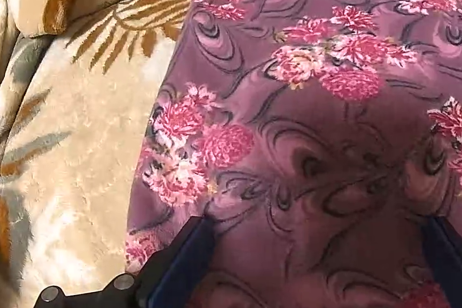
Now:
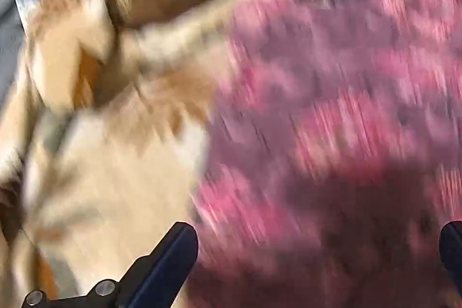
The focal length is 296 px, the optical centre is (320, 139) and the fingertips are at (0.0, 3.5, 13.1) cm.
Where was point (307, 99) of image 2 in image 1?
[295, 14]
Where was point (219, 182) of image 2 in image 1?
[184, 101]
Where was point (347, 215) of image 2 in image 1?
[332, 143]
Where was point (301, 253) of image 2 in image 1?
[272, 187]
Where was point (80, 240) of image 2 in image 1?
[37, 173]
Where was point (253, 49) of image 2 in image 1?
out of view
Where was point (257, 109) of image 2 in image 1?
[236, 23]
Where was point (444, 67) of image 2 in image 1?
out of view
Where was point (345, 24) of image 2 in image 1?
out of view
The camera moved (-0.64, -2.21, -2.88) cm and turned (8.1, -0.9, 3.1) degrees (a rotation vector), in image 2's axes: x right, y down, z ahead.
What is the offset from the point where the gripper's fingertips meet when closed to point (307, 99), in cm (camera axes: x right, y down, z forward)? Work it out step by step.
Match in image 1: (295, 14)
Lens distortion: too large to triangulate
Estimated depth ~ 19.1 cm
Right of the camera = (x - centre x) * depth / focal length = (307 - 320) * 19.1 / 296 = -0.8 cm
Down from the camera = (y - centre y) * depth / focal length = (99 - 139) * 19.1 / 296 = -2.6 cm
From the fingertips = (right, down, depth) - fingertips = (-0.8, -2.6, 19.1) - (0.0, 3.5, 13.1) = (-0.8, -6.1, 6.0) cm
Is that point where the fingertips would close? no
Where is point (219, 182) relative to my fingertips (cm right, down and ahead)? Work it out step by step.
Match in image 1: (184, 101)
Lens distortion: too large to triangulate
Estimated depth ~ 16.8 cm
Right of the camera ~ -6.0 cm
Down from the camera ~ 2.6 cm
From the fingertips = (right, down, depth) - fingertips = (-6.0, 2.6, 16.8) - (0.0, 3.5, 13.1) = (-6.0, -0.9, 3.7) cm
Is that point where the fingertips would close? no
